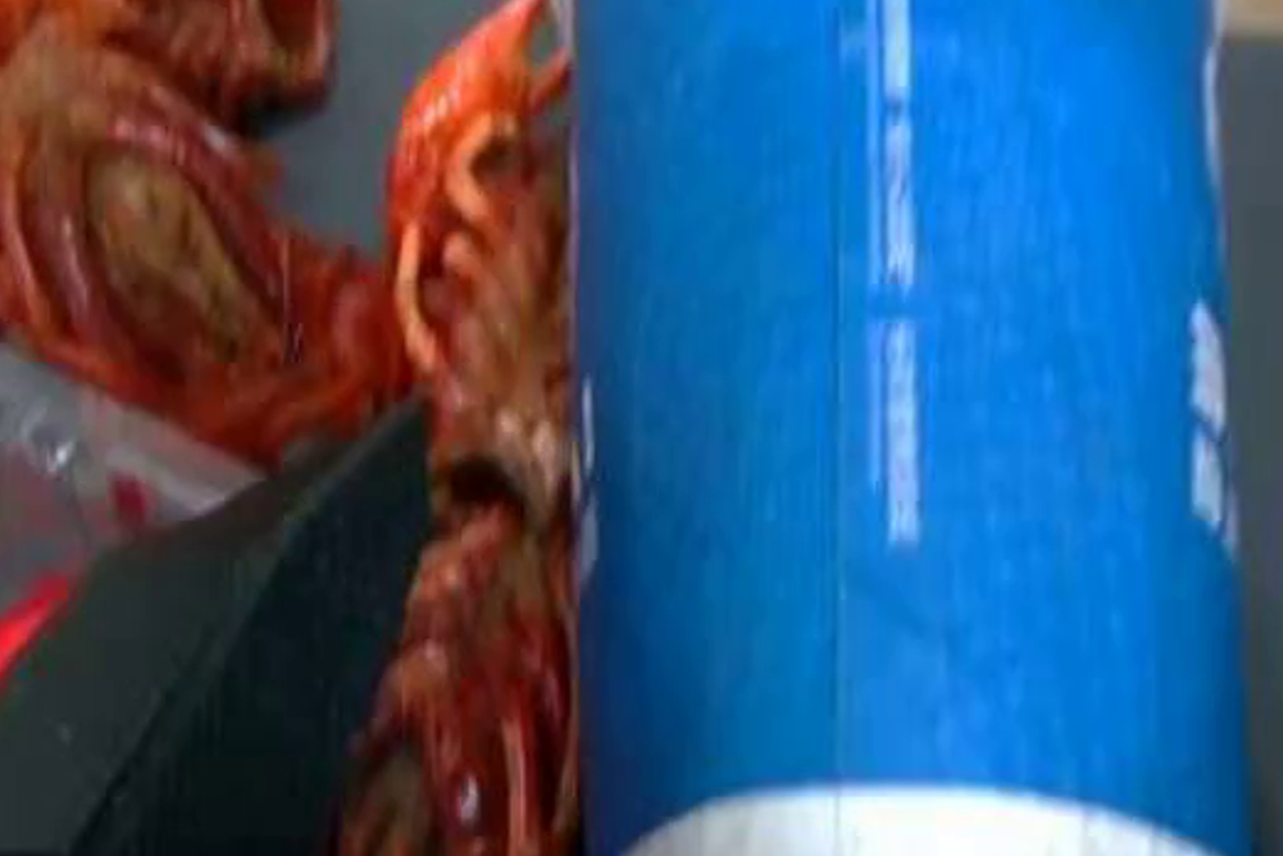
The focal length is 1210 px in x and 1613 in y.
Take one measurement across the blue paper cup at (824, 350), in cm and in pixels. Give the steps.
Real span ≈ 6.3 cm
Opposite edges: (576, 354), (1227, 346)
Apparent span = √((1227 - 576)² + (354 - 346)²) = 651 px
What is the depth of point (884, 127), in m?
0.104
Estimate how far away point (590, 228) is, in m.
0.124
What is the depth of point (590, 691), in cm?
11.0
